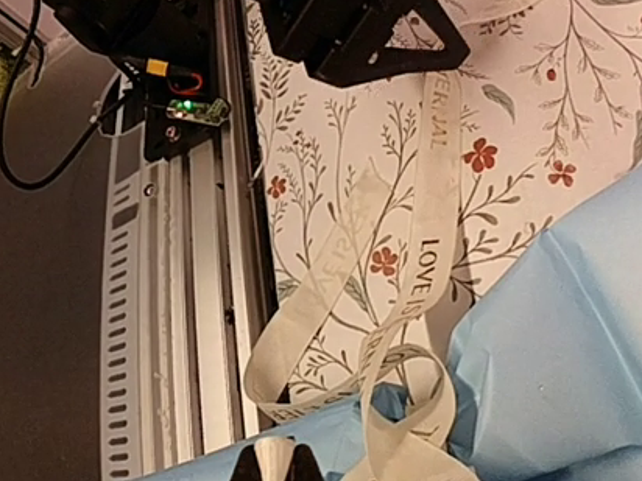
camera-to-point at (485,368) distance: 17.4 cm.
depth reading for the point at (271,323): 28.7 cm.
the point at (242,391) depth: 29.3 cm.
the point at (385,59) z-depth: 23.9 cm.
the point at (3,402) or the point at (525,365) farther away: The point at (3,402).
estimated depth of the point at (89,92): 49.8 cm.
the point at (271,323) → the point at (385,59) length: 15.0 cm.
